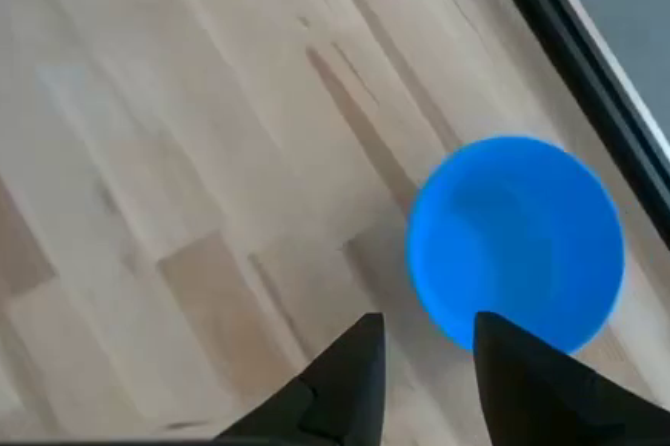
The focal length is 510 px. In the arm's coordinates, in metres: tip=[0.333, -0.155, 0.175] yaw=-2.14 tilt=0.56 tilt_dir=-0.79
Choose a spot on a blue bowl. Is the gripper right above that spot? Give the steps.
Blue bowl: pixel (517, 242)
Where the gripper would land: (362, 340)
Gap right in the picture ≈ 0.095 m
Gap up in the picture ≈ 0.060 m
Picture right, in the arm's axes = (cos(yaw), sin(yaw)) = (cos(-2.14), sin(-2.14)) = (-0.539, -0.842)
Picture up, in the arm's axes = (-sin(yaw), cos(yaw)) = (0.842, -0.539)
Move = gap right · picture right + gap up · picture up = 0.095 · (-0.539, -0.842) + 0.060 · (0.842, -0.539) = (-0.001, -0.112) m
Goal = tip + move = (0.333, -0.155) + (-0.001, -0.112) = (0.332, -0.267) m
Length of the move = √((-0.001)² + (-0.112)²) = 0.112 m
Lined up (within 0.02 m)? 0.112 ≥ 0.02, so no
